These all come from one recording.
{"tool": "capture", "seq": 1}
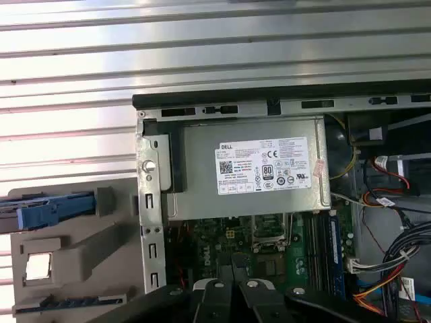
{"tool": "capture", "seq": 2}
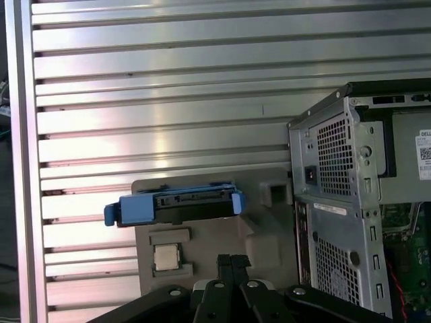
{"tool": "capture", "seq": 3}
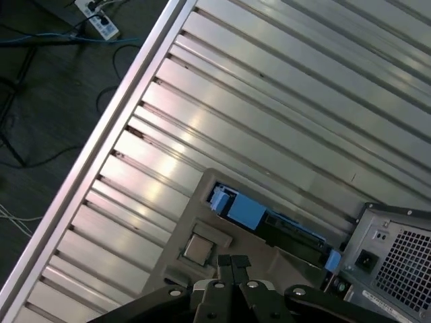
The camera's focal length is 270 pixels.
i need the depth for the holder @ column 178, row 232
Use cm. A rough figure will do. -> 37
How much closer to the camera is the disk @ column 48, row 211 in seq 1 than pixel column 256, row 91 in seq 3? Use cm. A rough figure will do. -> 15
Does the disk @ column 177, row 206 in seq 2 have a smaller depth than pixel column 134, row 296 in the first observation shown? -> yes
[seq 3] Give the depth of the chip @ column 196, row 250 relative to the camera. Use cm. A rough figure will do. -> 36
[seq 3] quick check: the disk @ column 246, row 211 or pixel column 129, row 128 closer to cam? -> disk @ column 246, row 211
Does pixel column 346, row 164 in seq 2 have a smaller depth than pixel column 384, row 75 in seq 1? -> yes
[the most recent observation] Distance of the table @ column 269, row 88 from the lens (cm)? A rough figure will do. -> 39
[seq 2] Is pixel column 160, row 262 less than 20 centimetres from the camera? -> no
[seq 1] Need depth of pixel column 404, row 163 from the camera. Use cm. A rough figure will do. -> 29
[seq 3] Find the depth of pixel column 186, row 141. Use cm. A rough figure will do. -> 38
